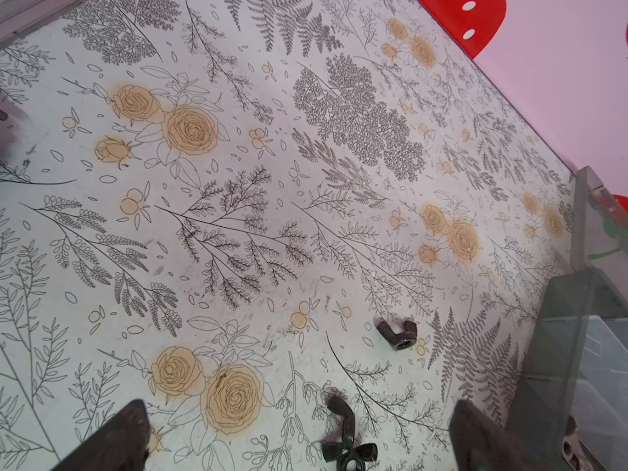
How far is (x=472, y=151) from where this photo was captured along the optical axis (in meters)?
0.38

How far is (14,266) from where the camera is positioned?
0.555 ft

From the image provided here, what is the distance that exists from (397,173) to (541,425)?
239 mm

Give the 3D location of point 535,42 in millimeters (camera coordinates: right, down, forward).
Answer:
(287, -234, 415)

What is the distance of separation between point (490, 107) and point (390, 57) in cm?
16.2

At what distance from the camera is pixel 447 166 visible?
1.156 feet

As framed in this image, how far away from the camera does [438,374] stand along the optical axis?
0.28 metres

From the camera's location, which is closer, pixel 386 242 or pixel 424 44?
pixel 386 242

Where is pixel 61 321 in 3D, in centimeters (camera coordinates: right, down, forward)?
(-14.6, 4.6, 17.2)

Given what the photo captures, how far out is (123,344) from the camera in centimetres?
18.2

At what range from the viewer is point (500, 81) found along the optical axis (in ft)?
1.52

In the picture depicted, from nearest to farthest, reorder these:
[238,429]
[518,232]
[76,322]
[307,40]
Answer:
1. [76,322]
2. [238,429]
3. [307,40]
4. [518,232]

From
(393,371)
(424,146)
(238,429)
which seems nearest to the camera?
(238,429)

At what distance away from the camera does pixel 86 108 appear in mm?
206

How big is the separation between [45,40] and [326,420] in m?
0.32

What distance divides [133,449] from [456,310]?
0.29 m

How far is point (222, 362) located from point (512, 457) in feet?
0.57

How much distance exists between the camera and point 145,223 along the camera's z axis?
0.671ft

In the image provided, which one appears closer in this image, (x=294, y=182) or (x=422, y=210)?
(x=294, y=182)

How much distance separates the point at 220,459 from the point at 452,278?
0.25m

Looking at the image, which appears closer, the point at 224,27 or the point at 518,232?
the point at 224,27

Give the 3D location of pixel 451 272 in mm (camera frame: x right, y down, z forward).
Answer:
(136, 35, 313)

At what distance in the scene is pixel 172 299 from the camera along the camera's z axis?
20.0cm
